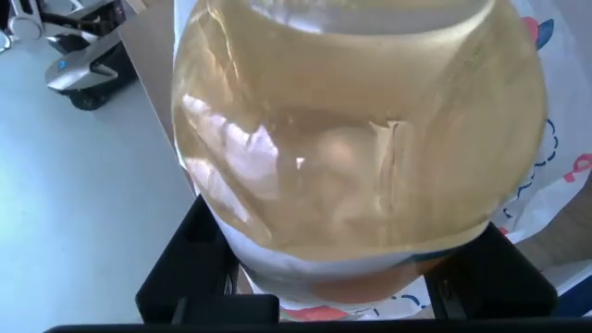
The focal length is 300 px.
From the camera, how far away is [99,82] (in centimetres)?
142.3

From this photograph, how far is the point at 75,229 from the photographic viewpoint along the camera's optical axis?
3.971 ft

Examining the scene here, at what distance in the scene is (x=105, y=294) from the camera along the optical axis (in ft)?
3.473

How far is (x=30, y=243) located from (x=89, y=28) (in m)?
1.009

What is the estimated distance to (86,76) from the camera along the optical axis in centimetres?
137.8

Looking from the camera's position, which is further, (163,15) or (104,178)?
(104,178)

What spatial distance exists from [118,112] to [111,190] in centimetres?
44.7

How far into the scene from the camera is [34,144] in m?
1.523

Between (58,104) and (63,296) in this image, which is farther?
(58,104)

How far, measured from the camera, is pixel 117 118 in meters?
1.483

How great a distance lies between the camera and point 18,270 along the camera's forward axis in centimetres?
117.2

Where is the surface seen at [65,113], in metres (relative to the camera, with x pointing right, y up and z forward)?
(-1.216, 0.279, 1.597)

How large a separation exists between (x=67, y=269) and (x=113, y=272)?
0.198 meters

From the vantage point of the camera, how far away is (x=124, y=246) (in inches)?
44.59

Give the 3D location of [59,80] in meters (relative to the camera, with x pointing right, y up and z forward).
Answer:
(-1.051, 0.385, 1.348)

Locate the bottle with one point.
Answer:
(360, 139)

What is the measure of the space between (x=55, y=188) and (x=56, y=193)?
34 millimetres
